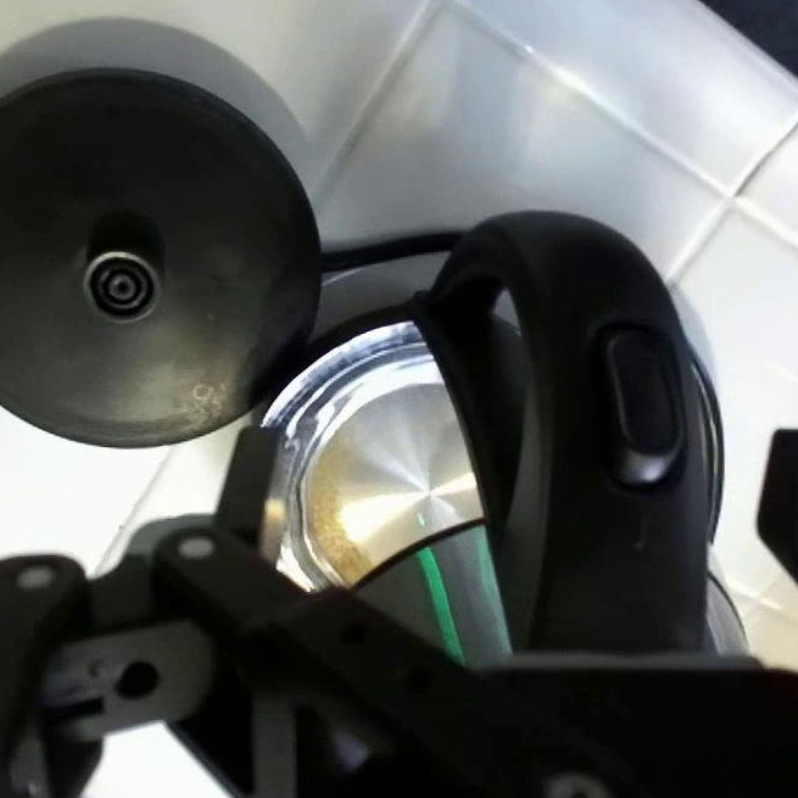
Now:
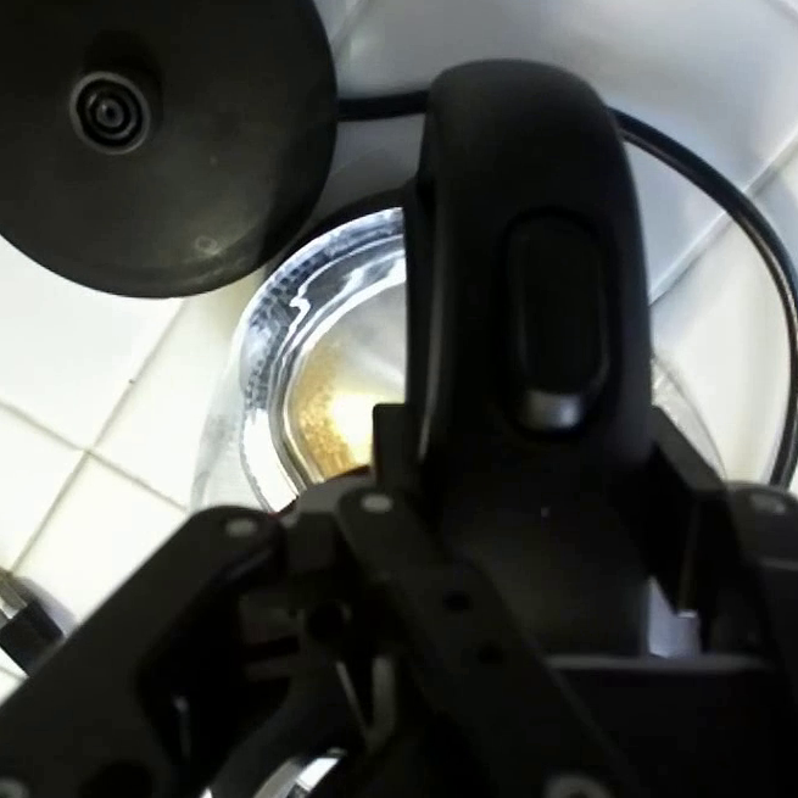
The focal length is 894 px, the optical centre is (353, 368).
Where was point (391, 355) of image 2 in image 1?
[389, 474]
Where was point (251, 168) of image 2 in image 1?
[247, 322]
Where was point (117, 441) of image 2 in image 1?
hidden
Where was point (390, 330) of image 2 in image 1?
[387, 453]
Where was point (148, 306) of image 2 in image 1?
[143, 454]
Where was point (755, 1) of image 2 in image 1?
[648, 155]
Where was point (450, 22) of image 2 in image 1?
[407, 184]
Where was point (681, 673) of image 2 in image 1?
on the gripper
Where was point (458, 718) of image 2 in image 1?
on the gripper
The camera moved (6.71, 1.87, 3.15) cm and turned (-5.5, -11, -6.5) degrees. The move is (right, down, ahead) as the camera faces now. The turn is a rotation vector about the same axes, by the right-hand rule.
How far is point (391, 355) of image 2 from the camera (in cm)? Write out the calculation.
In image 1: (389, 474)
Lens distortion: small
With the camera's turn undone = (389, 474) rotated by (5.5, 11, 6.5) degrees = (556, 403)
Shift in x = 556 - 391 = 165 px
Pixels from centre = 556 - 353 = 203 px
Depth = (focal length * move right - pixels from centre * move ahead) / shift = (894 * 6.71 - 203 * 3.15) / 165 = (5998.74 - 639.45) / 165 = 5359.29 / 165 = 32.5 cm
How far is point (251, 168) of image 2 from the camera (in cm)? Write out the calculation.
In image 1: (247, 322)
Lens distortion: small
With the camera's turn undone = (247, 322) rotated by (5.5, 11, 6.5) degrees = (430, 233)
Shift in x = 430 - 251 = 179 px
Pixels from centre = 430 - 353 = 77 px
Depth = (focal length * move right - pixels from centre * move ahead) / shift = (894 * 6.71 - 77 * 3.15) / 179 = (5998.74 - 242.55) / 179 = 5756.19 / 179 = 32.2 cm
